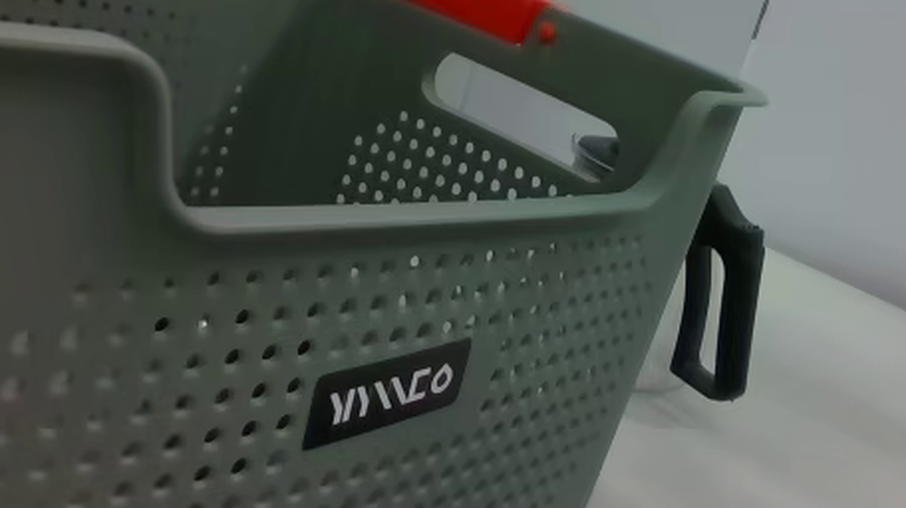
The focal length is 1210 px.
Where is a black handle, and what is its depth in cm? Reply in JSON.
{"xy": [724, 233], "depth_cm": 60.7}
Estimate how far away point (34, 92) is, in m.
0.22
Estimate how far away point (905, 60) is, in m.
0.99
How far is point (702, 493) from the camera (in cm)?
56.2
